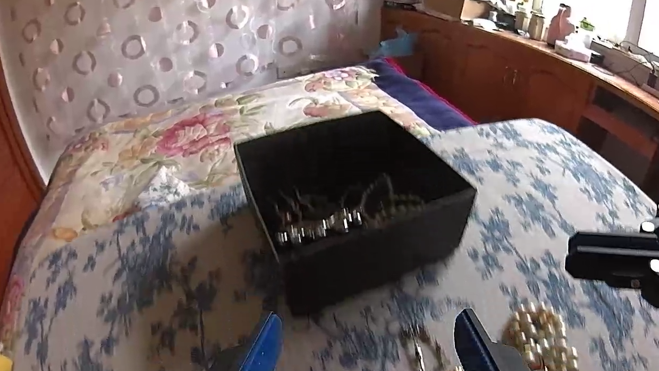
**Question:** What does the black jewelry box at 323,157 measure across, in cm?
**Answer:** 13.6 cm

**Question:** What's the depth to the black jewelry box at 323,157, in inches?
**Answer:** 10.5 in

